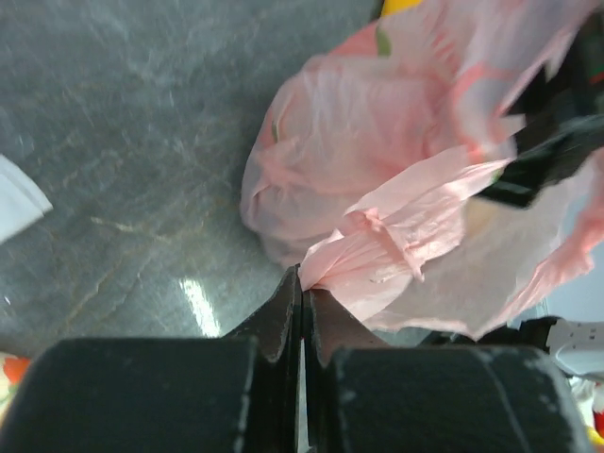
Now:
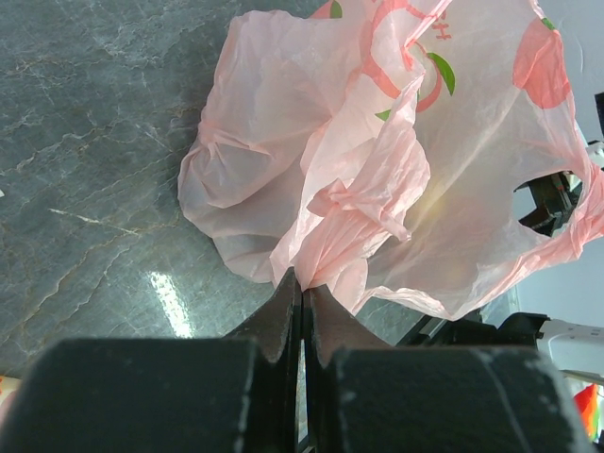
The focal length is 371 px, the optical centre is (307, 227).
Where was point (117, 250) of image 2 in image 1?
[148, 255]
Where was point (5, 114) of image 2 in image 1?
[53, 136]
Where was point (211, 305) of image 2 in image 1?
[234, 305]
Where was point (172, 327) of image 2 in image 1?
[198, 326]
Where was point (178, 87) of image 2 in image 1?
[202, 104]
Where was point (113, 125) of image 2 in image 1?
[145, 141]
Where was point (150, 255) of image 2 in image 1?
[178, 259]
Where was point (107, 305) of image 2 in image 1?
[140, 304]
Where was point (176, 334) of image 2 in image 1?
[203, 332]
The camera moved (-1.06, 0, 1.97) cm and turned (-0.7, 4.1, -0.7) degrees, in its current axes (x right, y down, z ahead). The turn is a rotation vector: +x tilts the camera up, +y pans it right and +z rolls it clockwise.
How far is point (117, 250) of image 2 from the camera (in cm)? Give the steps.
Same point in image 1: (148, 255)
Lens distortion: small
With the camera's turn undone = (148, 255) rotated by (0.7, -4.1, 0.7) degrees = (115, 249)
Parallax in x = 115 - 117 = -2 px, too small to triangulate
Depth by eye ≈ 29.4 cm
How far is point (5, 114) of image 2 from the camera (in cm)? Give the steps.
Same point in image 1: (53, 136)
Lens distortion: small
With the camera's turn undone = (53, 136) rotated by (0.7, -4.1, 0.7) degrees = (12, 123)
Parallax in y = 123 - 114 = 9 px, too small to triangulate
Depth by eye ≈ 24.7 cm
